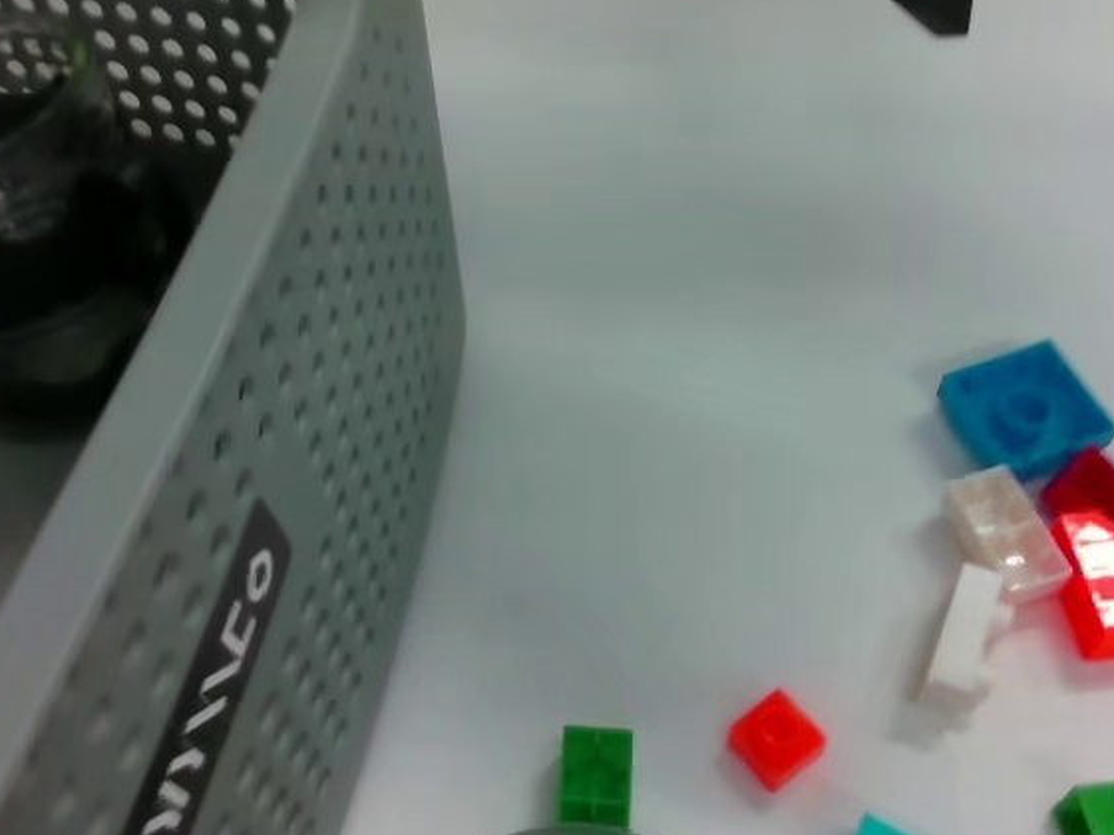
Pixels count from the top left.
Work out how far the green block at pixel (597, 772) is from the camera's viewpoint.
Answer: Estimated at 10 inches.
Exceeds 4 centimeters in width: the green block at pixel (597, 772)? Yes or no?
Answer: no
